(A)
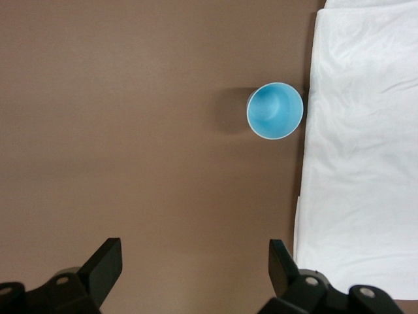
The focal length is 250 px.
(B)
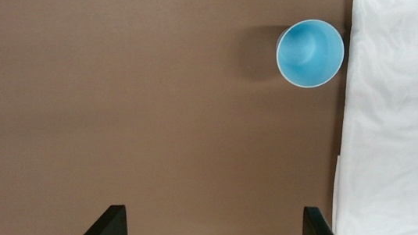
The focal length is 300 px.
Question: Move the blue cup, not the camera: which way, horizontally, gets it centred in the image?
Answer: left

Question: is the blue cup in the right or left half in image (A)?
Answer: right

